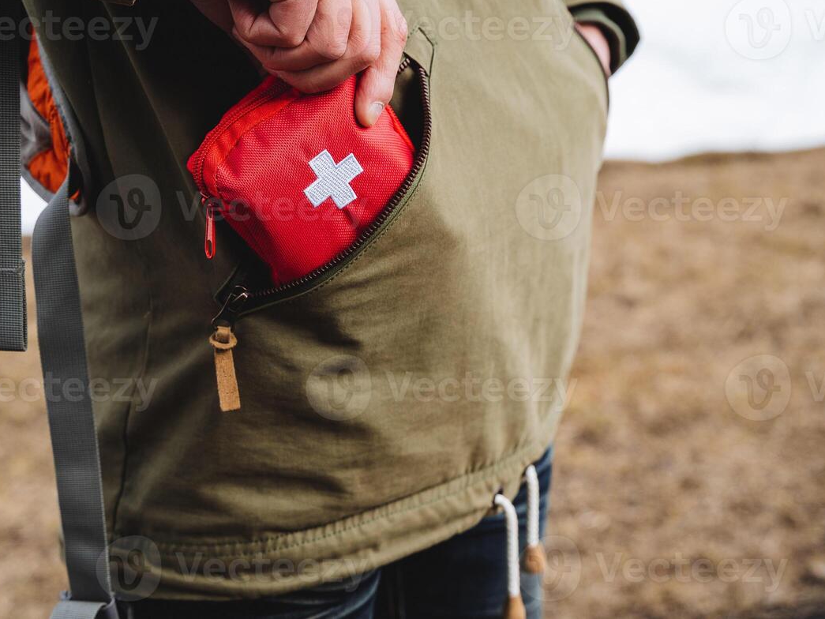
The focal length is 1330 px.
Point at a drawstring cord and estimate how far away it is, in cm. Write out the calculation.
Pixel: (533, 531)
Edges: (531, 466), (535, 572)
Apparent span = √((535 - 531)² + (572 - 466)²) = 106 px
Physical span ≈ 8.0 cm
Depth = focal length × physical span / apparent span = 1330 × 8.0 / 106 = 100.4 cm
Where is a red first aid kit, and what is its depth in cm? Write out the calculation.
Pixel: (299, 174)
Edges: (204, 199), (413, 146)
Apparent span = √((413 - 204)² + (199 - 146)²) = 216 px
Physical span ≈ 12.2 cm
Depth = focal length × physical span / apparent span = 1330 × 12.2 / 216 = 75.1 cm
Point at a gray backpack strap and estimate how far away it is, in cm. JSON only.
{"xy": [2, 166], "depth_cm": 79.3}
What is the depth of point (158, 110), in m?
0.77
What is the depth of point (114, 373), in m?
0.85
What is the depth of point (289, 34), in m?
0.71
